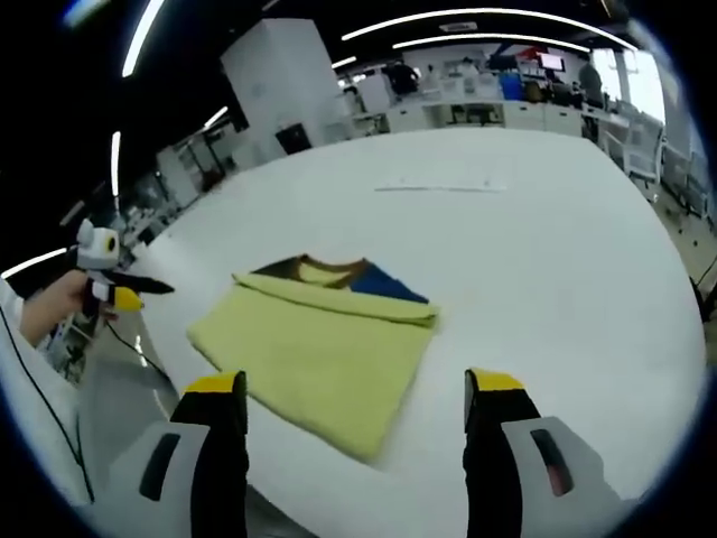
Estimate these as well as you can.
- What's the camera depth reading for the point at (215, 313)?
- ~14.4 in
- Which is the more distant of the point at (328, 87) and the point at (428, 258)?
- The point at (328, 87)
- I want to know how far the point at (328, 87) is from the point at (428, 258).
- ~133.9 in
- Quick one: the point at (204, 169) nearer the lens than the point at (509, 219)?
- No
- Can you measure the point at (549, 259) to the point at (215, 313)?
- ~20.8 in
